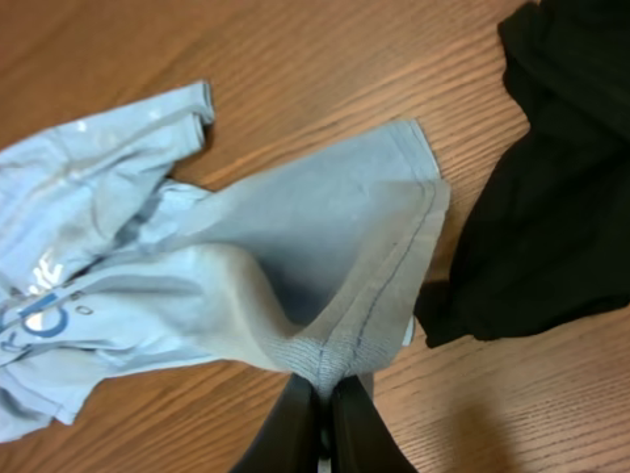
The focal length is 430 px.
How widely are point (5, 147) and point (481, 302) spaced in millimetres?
496

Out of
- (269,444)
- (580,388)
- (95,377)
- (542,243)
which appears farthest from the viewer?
(95,377)

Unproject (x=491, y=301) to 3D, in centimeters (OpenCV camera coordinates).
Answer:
(12.3, 4.5, 29.3)

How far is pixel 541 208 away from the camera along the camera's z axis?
295mm

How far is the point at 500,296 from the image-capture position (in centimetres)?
29.0

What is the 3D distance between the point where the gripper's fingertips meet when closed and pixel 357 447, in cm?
3.7

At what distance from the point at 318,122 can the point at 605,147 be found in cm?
21.3

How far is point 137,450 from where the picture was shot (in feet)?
1.431

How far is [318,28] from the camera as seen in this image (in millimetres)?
358

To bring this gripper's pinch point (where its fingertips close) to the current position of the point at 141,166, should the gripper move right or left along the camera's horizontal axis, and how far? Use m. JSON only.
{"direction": "left", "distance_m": 0.160}

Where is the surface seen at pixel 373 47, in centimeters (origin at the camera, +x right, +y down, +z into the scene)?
(4.8, -15.4, 34.6)

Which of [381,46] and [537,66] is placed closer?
[537,66]

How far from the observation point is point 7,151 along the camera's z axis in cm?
45.5

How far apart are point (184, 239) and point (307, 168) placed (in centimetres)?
13.3

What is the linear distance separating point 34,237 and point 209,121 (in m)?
0.225

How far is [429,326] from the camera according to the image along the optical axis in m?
0.327

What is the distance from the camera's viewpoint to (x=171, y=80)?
399mm

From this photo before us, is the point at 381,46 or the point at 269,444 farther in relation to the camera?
the point at 381,46

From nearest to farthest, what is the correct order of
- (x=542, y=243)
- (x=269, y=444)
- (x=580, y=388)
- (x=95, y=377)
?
(x=269, y=444)
(x=542, y=243)
(x=580, y=388)
(x=95, y=377)

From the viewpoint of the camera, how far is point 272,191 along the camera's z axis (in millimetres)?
367

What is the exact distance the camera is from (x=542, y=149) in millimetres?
297

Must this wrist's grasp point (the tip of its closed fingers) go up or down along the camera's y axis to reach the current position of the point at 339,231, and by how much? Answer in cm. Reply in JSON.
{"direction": "up", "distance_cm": 3.8}

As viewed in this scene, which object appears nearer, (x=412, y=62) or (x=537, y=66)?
(x=537, y=66)

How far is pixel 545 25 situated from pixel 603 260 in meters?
0.162

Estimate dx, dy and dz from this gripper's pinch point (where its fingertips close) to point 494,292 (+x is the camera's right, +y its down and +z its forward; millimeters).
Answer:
(122, 4, 197)

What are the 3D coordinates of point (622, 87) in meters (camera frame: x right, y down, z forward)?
(0.195, -0.094, 0.263)

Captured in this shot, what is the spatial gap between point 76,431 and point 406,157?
1.448 ft
